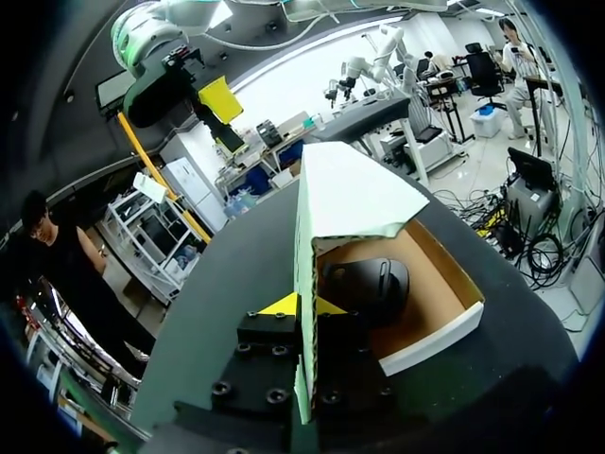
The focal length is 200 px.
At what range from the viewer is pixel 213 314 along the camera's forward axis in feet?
1.04

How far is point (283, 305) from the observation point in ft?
0.31

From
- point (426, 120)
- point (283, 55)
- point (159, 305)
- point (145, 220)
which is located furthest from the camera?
point (283, 55)

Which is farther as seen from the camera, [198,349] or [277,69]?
[277,69]

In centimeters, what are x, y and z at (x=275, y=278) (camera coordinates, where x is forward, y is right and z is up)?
(30.5, -4.5, -8.9)

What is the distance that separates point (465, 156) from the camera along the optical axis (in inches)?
55.48

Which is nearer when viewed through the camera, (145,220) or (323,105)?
(145,220)

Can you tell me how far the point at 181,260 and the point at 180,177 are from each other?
5.952 feet

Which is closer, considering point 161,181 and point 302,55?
point 161,181

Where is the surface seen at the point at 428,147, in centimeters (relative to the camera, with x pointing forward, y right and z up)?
(136.9, 105.6, 63.7)

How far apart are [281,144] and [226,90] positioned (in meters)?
4.27

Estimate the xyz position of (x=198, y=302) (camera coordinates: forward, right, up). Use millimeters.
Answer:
(388, -242, -184)

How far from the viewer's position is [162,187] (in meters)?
0.85

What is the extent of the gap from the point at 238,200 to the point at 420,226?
3.80 m

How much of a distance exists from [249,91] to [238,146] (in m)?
4.91

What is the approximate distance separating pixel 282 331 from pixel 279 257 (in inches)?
11.14

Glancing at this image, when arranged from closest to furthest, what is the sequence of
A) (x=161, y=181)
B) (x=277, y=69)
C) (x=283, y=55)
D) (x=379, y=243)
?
(x=379, y=243) < (x=161, y=181) < (x=283, y=55) < (x=277, y=69)

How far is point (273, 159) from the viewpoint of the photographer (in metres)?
4.37

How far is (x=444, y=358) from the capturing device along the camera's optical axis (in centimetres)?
9.3

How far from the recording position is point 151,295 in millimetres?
2439

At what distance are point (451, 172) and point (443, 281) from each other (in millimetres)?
1783

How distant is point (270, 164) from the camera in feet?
14.54

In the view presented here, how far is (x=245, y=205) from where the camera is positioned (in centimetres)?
379.4
